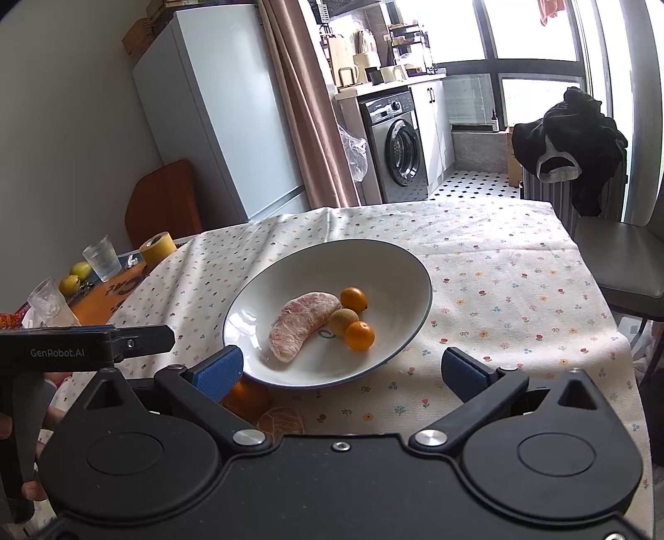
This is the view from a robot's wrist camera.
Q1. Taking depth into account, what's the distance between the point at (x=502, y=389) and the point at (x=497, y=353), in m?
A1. about 0.183 meters

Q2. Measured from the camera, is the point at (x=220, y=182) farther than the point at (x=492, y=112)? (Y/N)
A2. N

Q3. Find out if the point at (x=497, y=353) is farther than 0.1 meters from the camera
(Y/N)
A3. Y

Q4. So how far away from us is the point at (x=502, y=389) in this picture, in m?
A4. about 0.073 meters

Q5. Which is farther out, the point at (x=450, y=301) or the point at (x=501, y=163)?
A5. the point at (x=501, y=163)

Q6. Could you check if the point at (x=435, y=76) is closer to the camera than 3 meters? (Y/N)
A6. Y

